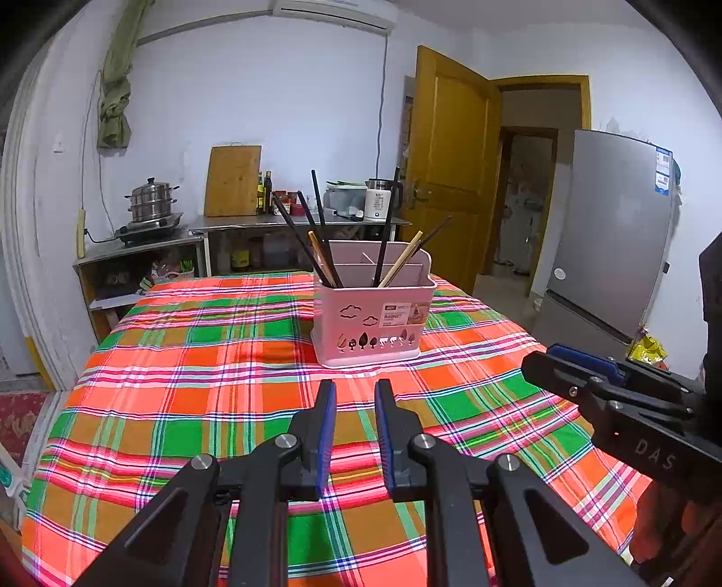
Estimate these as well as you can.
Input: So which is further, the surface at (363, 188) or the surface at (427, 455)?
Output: the surface at (363, 188)
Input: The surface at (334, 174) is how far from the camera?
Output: 1.7 metres
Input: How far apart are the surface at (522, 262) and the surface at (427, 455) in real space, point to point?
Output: 4.3 metres
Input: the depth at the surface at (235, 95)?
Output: 1.2 metres
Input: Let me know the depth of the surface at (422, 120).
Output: 1.4 metres
